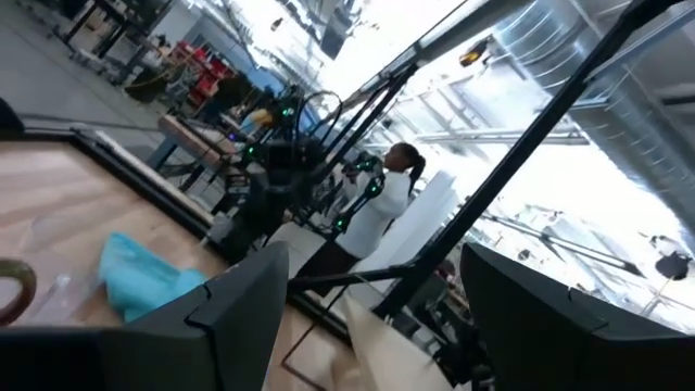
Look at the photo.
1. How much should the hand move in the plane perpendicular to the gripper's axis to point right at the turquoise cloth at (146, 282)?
Left 25.8cm and down 18.5cm
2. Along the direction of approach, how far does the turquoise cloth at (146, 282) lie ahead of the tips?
26.5cm
